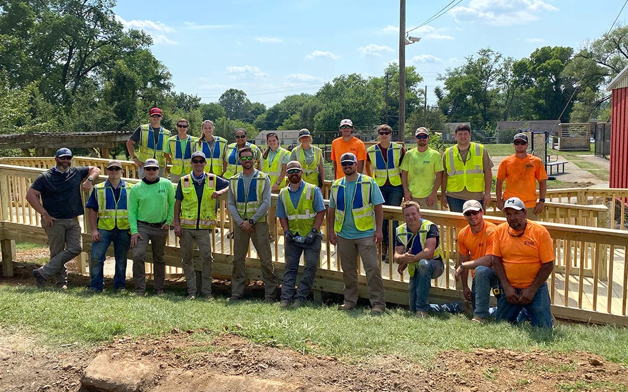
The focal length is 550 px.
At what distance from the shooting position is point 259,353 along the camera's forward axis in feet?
15.4

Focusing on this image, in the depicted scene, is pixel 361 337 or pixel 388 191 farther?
pixel 388 191

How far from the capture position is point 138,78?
37.8 m

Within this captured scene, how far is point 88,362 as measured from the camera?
4.79 m

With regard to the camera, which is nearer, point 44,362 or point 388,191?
point 44,362

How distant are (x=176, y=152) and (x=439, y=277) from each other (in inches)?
176

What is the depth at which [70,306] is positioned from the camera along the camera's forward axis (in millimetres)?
6199

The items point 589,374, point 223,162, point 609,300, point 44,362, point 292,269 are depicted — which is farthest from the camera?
point 223,162

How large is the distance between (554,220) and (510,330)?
11.9 ft

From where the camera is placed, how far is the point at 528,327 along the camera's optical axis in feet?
18.0

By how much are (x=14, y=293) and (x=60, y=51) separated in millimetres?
45967

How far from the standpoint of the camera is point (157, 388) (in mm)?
4344

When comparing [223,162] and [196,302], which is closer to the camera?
[196,302]

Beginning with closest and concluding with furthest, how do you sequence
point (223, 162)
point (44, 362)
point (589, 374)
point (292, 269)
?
point (589, 374) < point (44, 362) < point (292, 269) < point (223, 162)

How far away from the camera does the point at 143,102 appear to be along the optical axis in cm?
4025

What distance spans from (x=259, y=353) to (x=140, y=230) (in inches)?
140

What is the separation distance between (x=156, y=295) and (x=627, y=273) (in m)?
5.78

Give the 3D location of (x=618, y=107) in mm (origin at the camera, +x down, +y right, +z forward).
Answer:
(-2556, 8821, 15805)

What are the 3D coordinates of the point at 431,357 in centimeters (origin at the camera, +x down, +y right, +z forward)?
(134, 97, 452)

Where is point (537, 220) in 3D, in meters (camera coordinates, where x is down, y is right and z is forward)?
(0.36, 3.26, 7.97)

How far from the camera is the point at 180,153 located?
8656mm

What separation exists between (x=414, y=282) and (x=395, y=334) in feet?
4.47

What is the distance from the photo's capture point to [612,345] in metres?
4.79
